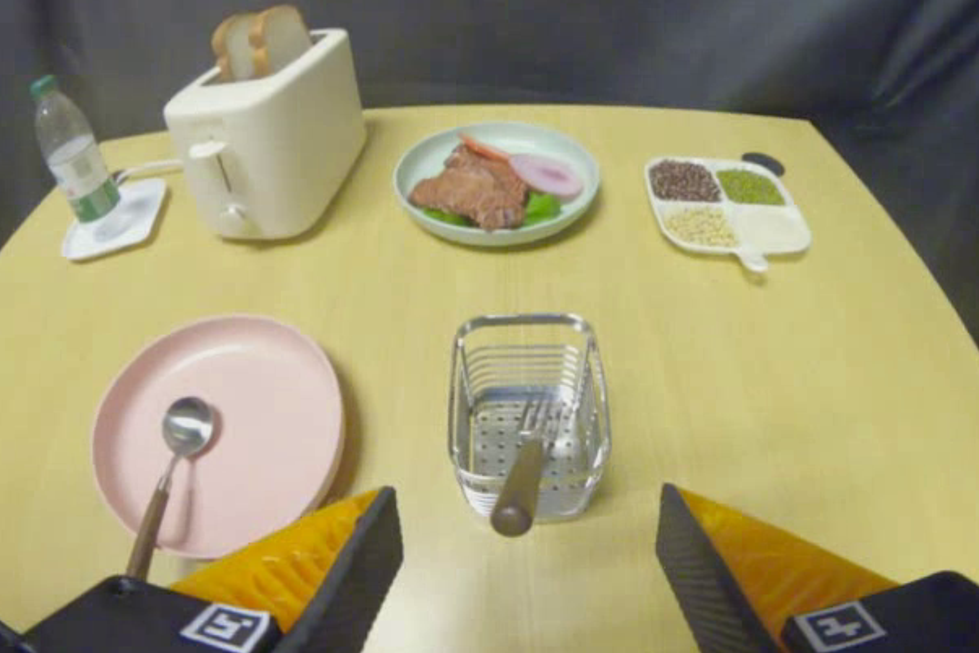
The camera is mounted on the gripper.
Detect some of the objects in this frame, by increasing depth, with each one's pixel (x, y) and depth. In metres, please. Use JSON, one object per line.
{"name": "metal spoon", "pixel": [189, 423], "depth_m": 0.309}
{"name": "pink plate", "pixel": [273, 454], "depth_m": 0.309}
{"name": "bread slice", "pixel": [231, 43], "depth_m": 0.387}
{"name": "white toaster", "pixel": [263, 158], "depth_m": 0.394}
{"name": "bread slice", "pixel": [280, 36], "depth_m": 0.409}
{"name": "brown meat", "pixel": [483, 190], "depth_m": 0.468}
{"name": "white divided tray", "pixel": [757, 233], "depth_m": 0.482}
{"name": "white coaster", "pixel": [133, 218], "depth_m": 0.495}

